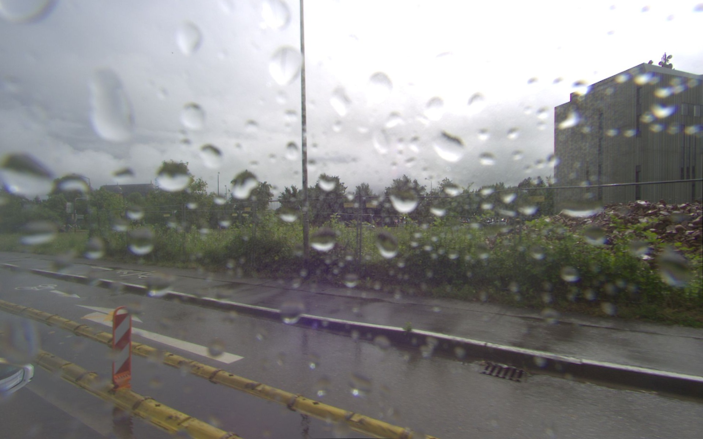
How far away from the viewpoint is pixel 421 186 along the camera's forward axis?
68.3 metres

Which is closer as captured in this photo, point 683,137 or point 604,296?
point 604,296

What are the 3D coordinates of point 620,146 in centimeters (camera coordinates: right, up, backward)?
(4429, 1265, -5939)

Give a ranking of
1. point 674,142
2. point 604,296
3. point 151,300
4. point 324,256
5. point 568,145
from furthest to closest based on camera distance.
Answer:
point 568,145 → point 674,142 → point 324,256 → point 151,300 → point 604,296

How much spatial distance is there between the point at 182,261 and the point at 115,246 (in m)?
4.72

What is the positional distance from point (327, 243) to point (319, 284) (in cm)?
139

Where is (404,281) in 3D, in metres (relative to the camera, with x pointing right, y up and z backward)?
(1.15, -1.16, -7.84)

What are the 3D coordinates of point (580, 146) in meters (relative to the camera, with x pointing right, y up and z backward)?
(42.30, 14.22, -66.52)

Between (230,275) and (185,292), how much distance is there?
2111 mm

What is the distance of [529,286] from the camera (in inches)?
256

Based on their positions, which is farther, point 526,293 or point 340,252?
point 340,252

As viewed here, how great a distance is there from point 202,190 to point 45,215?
33.4 m

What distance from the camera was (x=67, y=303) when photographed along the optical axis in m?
7.03

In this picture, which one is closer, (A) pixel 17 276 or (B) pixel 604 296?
(B) pixel 604 296

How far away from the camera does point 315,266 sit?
9231 millimetres

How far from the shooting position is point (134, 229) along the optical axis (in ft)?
46.9

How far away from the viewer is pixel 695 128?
57.5 m

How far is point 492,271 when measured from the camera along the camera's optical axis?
22.5ft

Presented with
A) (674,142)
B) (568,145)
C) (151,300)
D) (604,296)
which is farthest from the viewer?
(568,145)

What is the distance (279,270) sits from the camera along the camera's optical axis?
32.0ft

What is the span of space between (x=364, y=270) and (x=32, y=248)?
19185mm

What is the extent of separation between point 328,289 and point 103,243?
12.8m

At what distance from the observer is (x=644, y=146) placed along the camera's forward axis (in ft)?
183
